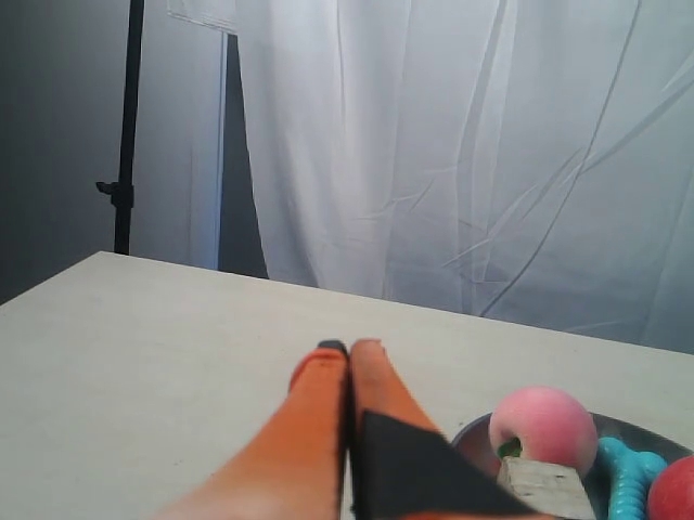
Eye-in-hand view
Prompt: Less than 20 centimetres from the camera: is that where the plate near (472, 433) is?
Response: No.

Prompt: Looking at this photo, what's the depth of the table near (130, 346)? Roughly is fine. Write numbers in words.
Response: Fifty-two centimetres.

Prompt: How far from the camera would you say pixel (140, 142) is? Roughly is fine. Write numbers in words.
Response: One hundred centimetres.

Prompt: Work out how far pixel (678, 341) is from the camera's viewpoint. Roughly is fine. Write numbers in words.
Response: Eighty centimetres.

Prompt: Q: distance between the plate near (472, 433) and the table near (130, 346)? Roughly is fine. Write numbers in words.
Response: Thirty-three centimetres.

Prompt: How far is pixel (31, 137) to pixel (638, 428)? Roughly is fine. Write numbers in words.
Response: One hundred eight centimetres.

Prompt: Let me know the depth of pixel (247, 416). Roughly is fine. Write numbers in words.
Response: Forty-four centimetres.

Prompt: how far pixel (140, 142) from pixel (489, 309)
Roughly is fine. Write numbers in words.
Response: Sixty-nine centimetres.

